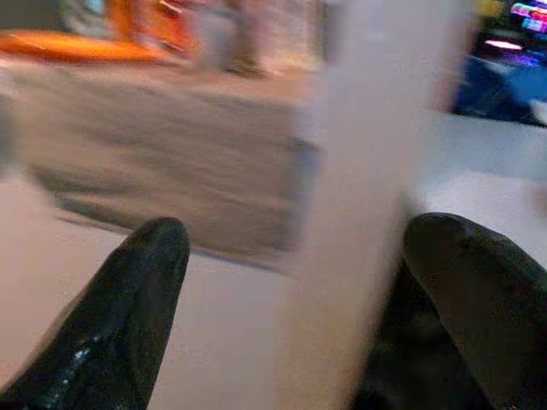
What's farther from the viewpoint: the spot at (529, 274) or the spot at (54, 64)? When the spot at (529, 274) and the spot at (54, 64) are compared by camera distance, the farther is the spot at (54, 64).
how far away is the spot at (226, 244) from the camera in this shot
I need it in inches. The camera is separated from the spot at (226, 244) by 15.1 in.
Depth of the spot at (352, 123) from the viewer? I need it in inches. The range from the camera to the spot at (352, 123) is 11.6 in.
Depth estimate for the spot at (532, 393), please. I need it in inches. The photo places the spot at (532, 393) at a depth of 2.5 in.
